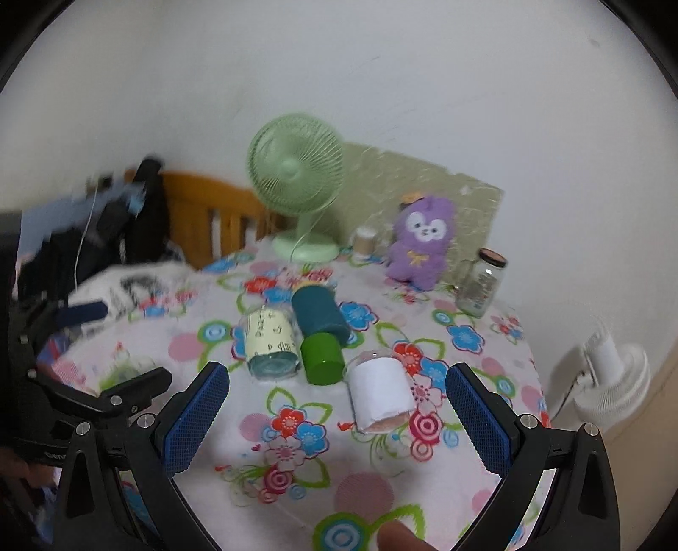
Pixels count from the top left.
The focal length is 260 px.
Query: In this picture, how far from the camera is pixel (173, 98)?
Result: About 26.6 inches from the camera.
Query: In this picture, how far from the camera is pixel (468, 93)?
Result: About 16.9 inches from the camera.
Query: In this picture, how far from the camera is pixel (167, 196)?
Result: About 33.1 inches from the camera.
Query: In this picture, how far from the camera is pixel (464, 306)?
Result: About 21.0 inches from the camera.
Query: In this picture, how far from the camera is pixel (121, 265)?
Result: About 27.6 inches from the camera.
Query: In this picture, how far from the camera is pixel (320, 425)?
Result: About 10.3 inches from the camera.
